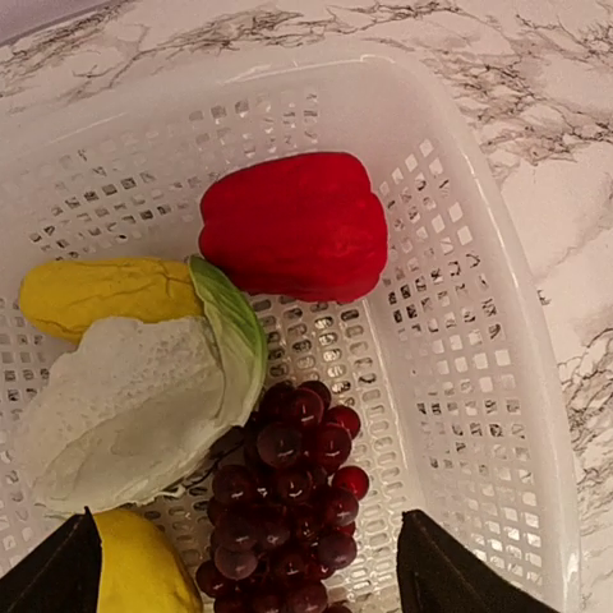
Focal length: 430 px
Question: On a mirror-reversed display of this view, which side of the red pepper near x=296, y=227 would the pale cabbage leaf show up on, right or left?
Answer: Right

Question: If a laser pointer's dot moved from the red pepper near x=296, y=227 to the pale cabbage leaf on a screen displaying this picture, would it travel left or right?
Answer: Left

